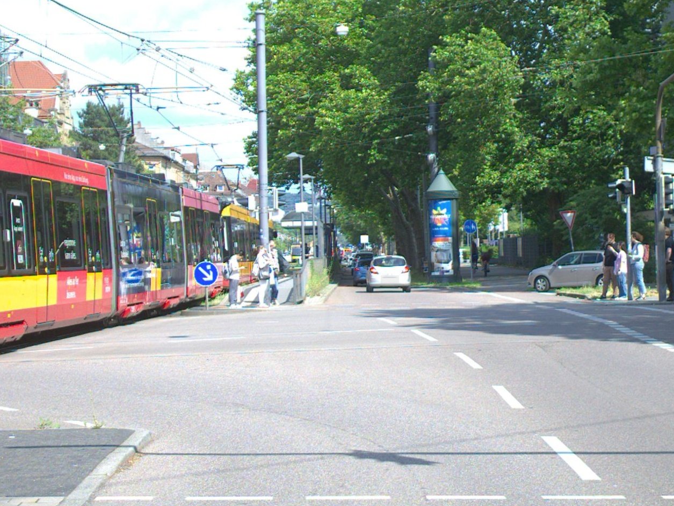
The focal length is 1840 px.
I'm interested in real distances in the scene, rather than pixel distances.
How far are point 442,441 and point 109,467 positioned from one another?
10.9 feet

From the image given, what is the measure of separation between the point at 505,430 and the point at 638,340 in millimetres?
14061

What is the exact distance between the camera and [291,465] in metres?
12.6

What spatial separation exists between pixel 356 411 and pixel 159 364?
764 cm

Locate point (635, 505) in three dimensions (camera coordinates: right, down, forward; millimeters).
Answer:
(1738, 1463, 10711)

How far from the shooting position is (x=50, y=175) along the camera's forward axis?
30.0 m

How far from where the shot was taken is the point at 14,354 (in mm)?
27610

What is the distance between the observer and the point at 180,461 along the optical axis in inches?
510

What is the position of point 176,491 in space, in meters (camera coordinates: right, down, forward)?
(-0.99, 1.47, 11.40)

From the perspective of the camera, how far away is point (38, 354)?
90.5ft

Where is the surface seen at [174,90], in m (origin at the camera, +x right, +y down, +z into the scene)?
(-4.46, -4.43, 50.54)

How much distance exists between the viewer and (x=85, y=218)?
33.5 metres

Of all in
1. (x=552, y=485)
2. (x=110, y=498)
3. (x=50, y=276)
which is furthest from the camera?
(x=50, y=276)

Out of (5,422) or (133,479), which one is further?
(5,422)

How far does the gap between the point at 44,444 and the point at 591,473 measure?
4.03 metres

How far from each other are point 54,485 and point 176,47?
38.8m

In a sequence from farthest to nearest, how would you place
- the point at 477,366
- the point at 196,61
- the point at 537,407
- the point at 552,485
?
the point at 196,61 > the point at 477,366 > the point at 537,407 > the point at 552,485

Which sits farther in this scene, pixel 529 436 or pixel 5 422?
pixel 5 422

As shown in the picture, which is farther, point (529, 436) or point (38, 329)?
point (38, 329)

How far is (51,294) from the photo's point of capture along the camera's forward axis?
29640 mm

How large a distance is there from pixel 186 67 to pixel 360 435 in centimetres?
3651

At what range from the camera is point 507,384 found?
2097 cm

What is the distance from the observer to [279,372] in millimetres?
22643
